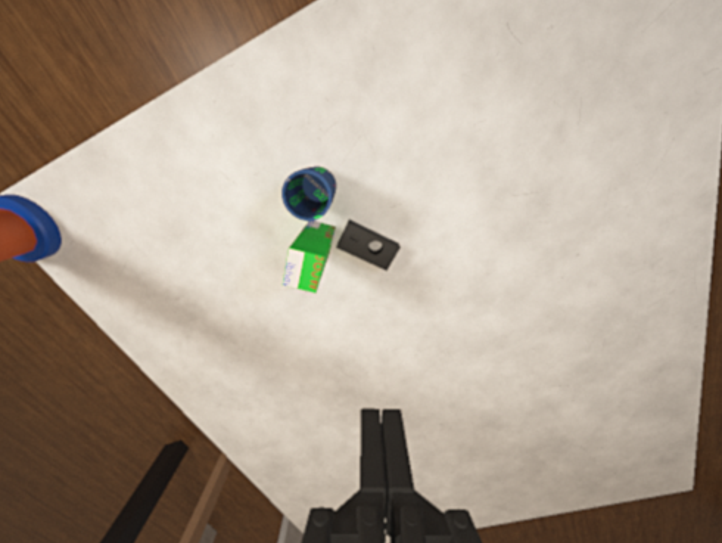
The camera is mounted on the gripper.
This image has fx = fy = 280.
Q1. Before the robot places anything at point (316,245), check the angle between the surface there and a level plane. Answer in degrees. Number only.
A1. 90

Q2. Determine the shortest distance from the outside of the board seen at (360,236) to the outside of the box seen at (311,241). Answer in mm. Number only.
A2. 7

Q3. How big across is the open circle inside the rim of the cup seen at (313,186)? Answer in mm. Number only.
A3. 45

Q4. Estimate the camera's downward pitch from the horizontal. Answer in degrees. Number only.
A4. 65

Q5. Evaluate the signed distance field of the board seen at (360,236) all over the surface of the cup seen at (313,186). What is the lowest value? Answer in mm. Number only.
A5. 33

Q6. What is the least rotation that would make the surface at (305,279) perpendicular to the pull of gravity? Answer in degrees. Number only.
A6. 0

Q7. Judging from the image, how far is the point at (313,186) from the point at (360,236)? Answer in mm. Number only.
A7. 86

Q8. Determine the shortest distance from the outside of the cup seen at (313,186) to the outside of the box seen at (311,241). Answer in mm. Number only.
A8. 20

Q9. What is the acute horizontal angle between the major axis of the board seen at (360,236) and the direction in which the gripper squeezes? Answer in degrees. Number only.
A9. 25

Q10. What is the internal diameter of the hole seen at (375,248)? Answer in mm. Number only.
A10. 19

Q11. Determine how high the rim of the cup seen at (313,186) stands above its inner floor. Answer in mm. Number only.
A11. 75

